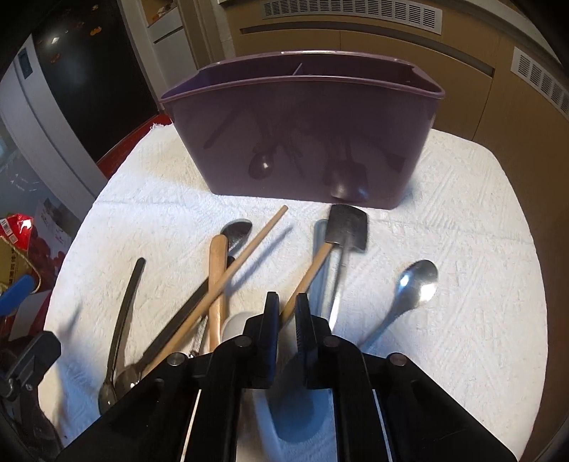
the purple divided utensil holder at pixel column 302, row 135 distance from viewpoint = 12 cm
the metal spoon at pixel column 416, row 281 vs the surface at column 307, row 171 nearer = the metal spoon at pixel column 416, row 281
larger camera distance the surface at column 110, row 147 or the white towel at pixel column 462, row 267 = the surface at column 110, row 147
the wooden chopstick at pixel column 245, row 256 camera distance = 14 cm
the surface at column 461, row 210 z-depth = 16 cm
the small metal spatula at pixel column 347, row 227 distance from lens = 16 cm
